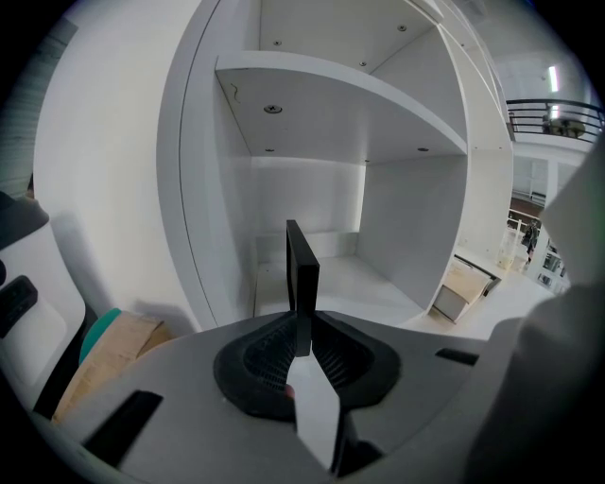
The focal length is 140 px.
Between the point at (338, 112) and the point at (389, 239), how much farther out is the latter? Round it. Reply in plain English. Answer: Around 16 centimetres deeper.
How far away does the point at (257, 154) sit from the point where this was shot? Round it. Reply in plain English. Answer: Roughly 23 centimetres.
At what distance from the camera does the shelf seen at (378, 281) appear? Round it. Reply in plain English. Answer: Maybe 26 centimetres.
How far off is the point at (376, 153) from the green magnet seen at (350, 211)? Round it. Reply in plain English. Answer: I don't see any green magnet in this image.
